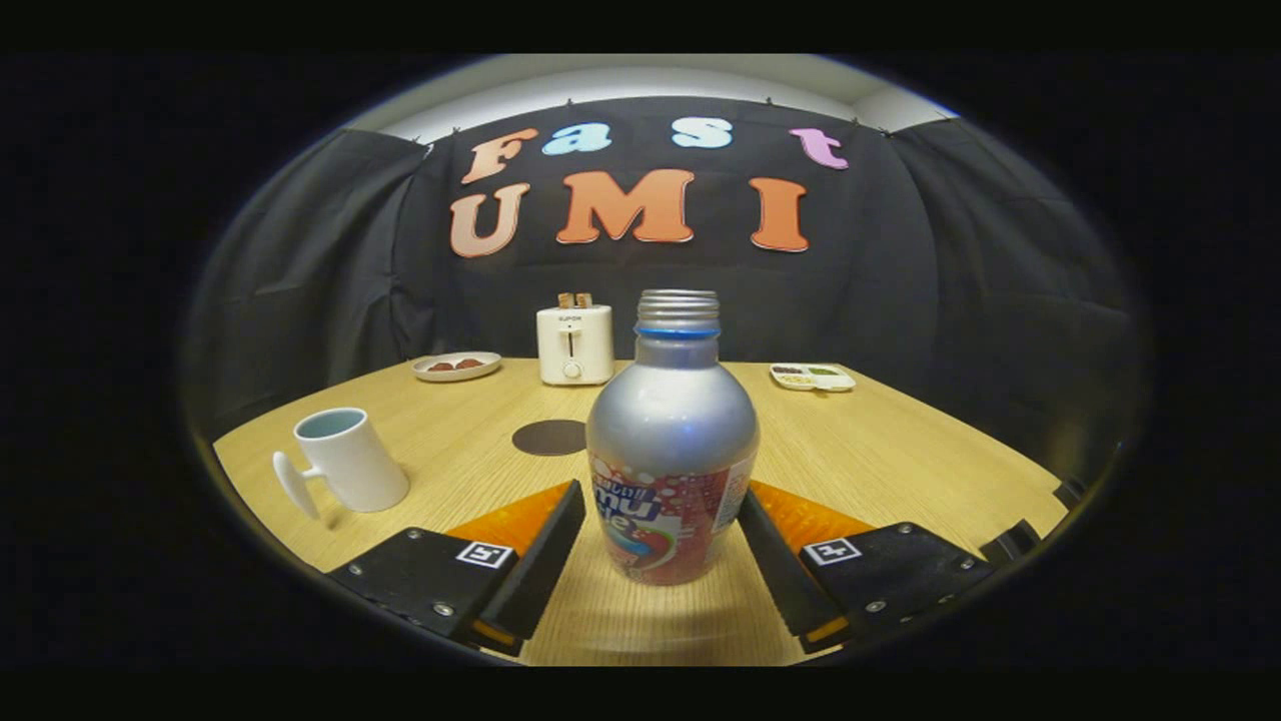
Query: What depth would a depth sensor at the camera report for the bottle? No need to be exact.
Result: Around 4 in
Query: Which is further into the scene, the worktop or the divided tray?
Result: The divided tray
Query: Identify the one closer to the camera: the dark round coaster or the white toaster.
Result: The dark round coaster
